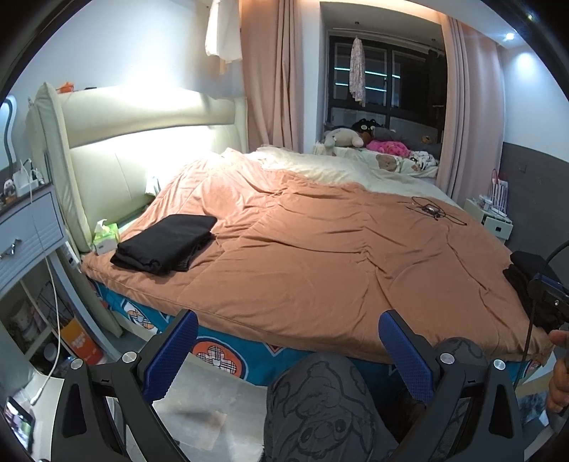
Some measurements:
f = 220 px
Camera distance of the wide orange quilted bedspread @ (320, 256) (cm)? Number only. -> 58.3
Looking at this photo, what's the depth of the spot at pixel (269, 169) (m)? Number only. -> 1.273
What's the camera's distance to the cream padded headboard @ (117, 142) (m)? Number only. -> 0.644
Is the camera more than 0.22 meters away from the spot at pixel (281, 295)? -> yep
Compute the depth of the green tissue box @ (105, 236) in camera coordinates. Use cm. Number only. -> 53.5
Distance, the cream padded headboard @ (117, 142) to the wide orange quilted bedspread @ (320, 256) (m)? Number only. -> 0.914
